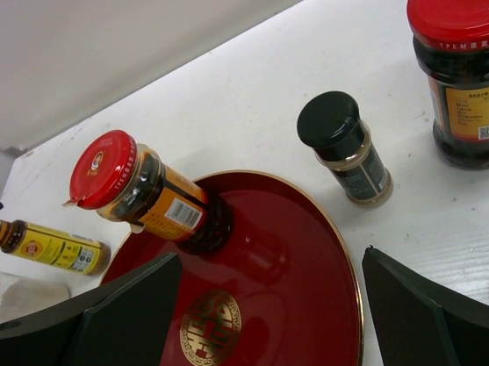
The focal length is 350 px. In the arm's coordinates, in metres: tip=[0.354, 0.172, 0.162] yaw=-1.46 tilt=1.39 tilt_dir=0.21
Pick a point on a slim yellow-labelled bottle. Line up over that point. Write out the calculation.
Slim yellow-labelled bottle: at (59, 249)
Spot straight below the gripper: (358, 310)
Error right in the image ≈ -0.316 m
Error up in the image ≈ 0.093 m
Image right, in the arm's axes = (cos(yaw), sin(yaw)) = (cos(-1.46), sin(-1.46)) = (0.111, -0.994)
Image up, in the arm's axes = (-sin(yaw), cos(yaw)) = (0.994, 0.111)
Move = error right · image right + error up · image up = -0.316 · (0.111, -0.994) + 0.093 · (0.994, 0.111) = (0.057, 0.324) m
New position = tip + move = (0.354, 0.172) + (0.057, 0.324) = (0.411, 0.496) m
Length of the move = √(0.057² + 0.324²) = 0.329 m
Lined up already (within 0.02 m)? 0.329 ≥ 0.02, so no
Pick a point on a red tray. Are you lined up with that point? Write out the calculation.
Red tray: at (264, 342)
Spot straight below the gripper: (358, 310)
Error right in the image ≈ -0.088 m
Error up in the image ≈ -0.012 m
Image right, in the arm's axes = (cos(yaw), sin(yaw)) = (cos(-1.46), sin(-1.46)) = (0.111, -0.994)
Image up, in the arm's axes = (-sin(yaw), cos(yaw)) = (0.994, 0.111)
Move = error right · image right + error up · image up = -0.088 · (0.111, -0.994) + (-0.012) · (0.994, 0.111) = (-0.022, 0.086) m
New position = tip + move = (0.354, 0.172) + (-0.022, 0.086) = (0.332, 0.258) m
Length of the move = √((-0.022)² + 0.086²) = 0.089 m
Lined up (within 0.02 m)? 0.089 ≥ 0.02, so no
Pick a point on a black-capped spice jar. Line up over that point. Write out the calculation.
Black-capped spice jar: at (330, 126)
Spot straight below the gripper: (358, 310)
Error right in the image ≈ 0.021 m (measured in the arm's xy plane; from this camera angle, the point appears left of the landing spot)
Error up in the image ≈ 0.092 m
Image right, in the arm's axes = (cos(yaw), sin(yaw)) = (cos(-1.46), sin(-1.46)) = (0.111, -0.994)
Image up, in the arm's axes = (-sin(yaw), cos(yaw)) = (0.994, 0.111)
Move = error right · image right + error up · image up = 0.021 · (0.111, -0.994) + 0.092 · (0.994, 0.111) = (0.094, -0.011) m
New position = tip + move = (0.354, 0.172) + (0.094, -0.011) = (0.448, 0.161) m
Length of the move = √(0.094² + (-0.011)²) = 0.095 m
Lined up already (within 0.02 m)? 0.095 ≥ 0.02, so no
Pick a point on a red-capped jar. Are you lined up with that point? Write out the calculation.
Red-capped jar: at (121, 180)
Spot straight below the gripper: (358, 310)
Error right in the image ≈ -0.124 m
Error up in the image ≈ 0.082 m
Image right, in the arm's axes = (cos(yaw), sin(yaw)) = (cos(-1.46), sin(-1.46)) = (0.111, -0.994)
Image up, in the arm's axes = (-sin(yaw), cos(yaw)) = (0.994, 0.111)
Move = error right · image right + error up · image up = -0.124 · (0.111, -0.994) + 0.082 · (0.994, 0.111) = (0.068, 0.132) m
New position = tip + move = (0.354, 0.172) + (0.068, 0.132) = (0.422, 0.304) m
Length of the move = √(0.068² + 0.132²) = 0.148 m
Lined up (within 0.02 m)? 0.148 ≥ 0.02, so no
